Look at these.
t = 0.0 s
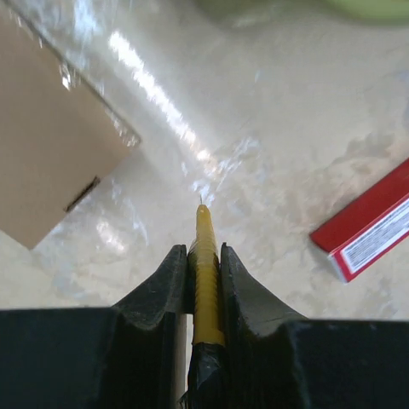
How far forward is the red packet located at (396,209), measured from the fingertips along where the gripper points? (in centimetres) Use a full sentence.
Along where the gripper points, the separation between its tips and the red packet located at (396,209) is 12.9 cm.
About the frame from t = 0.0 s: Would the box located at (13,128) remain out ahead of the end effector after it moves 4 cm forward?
yes
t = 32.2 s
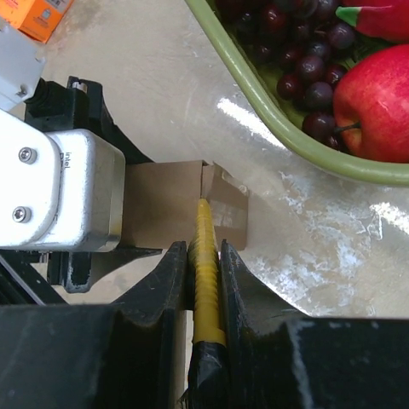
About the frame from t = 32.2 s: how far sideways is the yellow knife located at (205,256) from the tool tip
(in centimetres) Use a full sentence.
The left-right offset of the yellow knife located at (205,256) with respect to the end effector is 0.1 cm right.
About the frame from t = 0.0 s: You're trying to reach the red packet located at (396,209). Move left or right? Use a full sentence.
The red packet located at (396,209) is positioned to the gripper's right.
